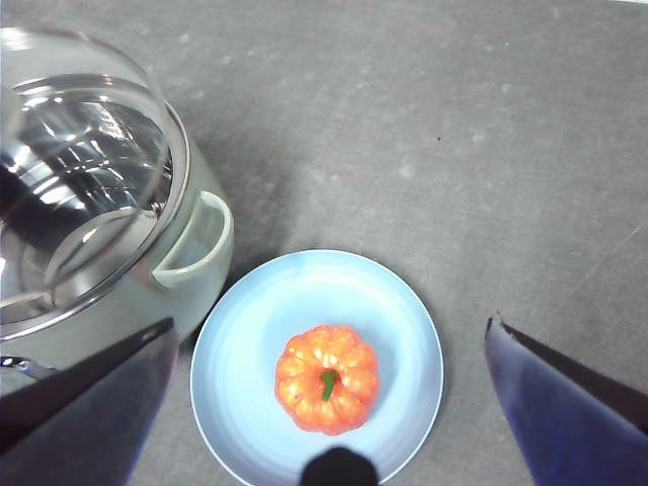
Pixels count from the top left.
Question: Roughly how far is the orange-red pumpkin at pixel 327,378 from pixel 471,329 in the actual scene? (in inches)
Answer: 6

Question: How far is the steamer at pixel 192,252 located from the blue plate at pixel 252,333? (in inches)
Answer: 4

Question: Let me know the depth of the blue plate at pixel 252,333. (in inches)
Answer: 16

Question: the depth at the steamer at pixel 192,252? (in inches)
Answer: 13

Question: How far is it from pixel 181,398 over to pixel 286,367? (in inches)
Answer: 5

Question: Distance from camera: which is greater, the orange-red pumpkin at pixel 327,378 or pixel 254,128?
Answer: pixel 254,128

